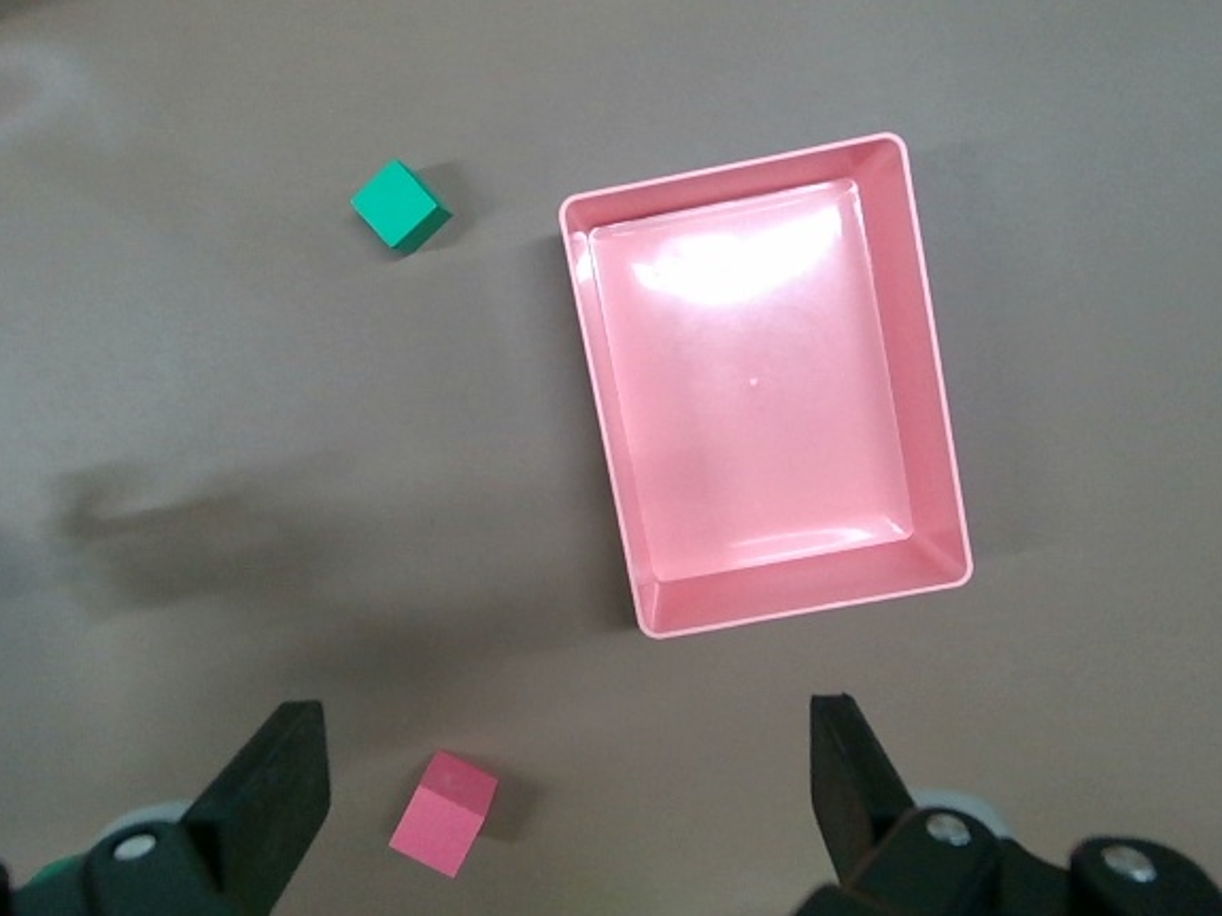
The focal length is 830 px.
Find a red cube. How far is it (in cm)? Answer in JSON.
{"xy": [443, 815], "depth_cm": 66.0}
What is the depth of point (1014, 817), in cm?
69.9
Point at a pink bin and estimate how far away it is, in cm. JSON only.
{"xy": [761, 379], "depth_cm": 66.9}
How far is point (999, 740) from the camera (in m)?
0.69
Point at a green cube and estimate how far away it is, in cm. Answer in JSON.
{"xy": [396, 207], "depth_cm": 61.9}
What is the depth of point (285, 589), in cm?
70.5
